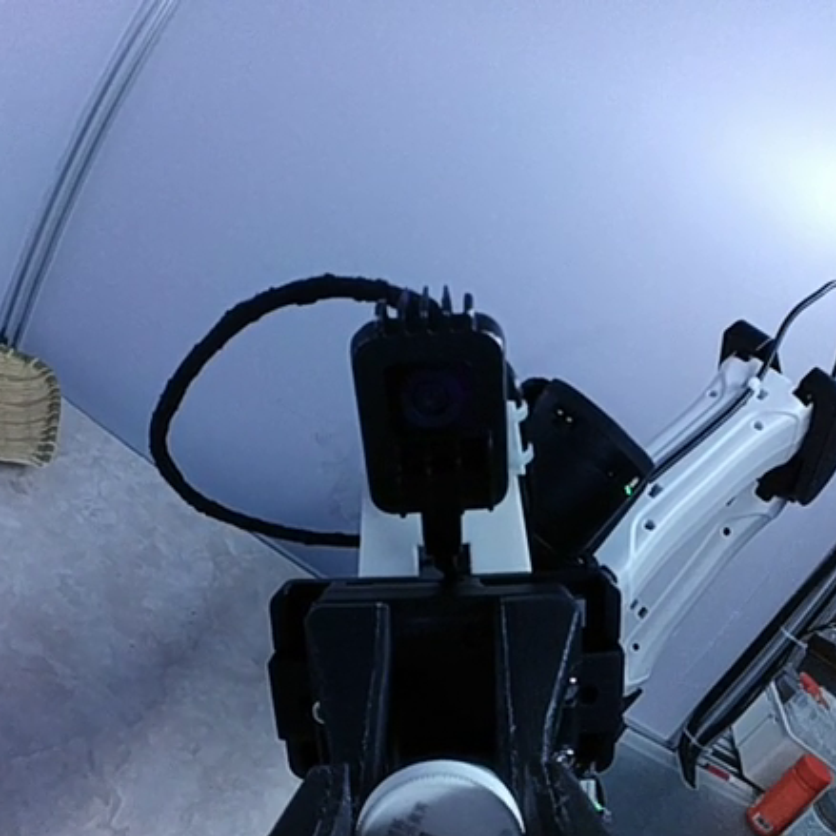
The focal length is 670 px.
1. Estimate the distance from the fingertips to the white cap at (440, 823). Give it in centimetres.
1.7cm
